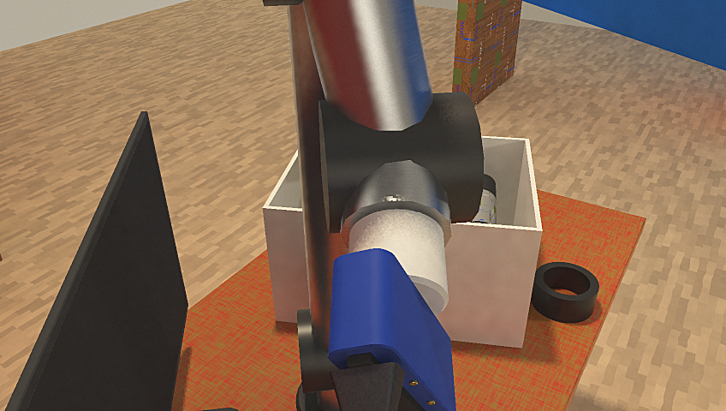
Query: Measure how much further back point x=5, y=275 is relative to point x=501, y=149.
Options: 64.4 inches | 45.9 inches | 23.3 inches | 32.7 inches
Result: 45.9 inches
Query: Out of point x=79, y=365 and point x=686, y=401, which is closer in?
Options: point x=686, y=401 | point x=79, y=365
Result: point x=79, y=365
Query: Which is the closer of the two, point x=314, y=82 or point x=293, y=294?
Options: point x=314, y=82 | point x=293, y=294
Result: point x=314, y=82
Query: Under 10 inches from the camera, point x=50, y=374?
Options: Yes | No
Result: No
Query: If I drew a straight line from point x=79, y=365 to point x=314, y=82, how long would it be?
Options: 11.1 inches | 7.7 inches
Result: 11.1 inches
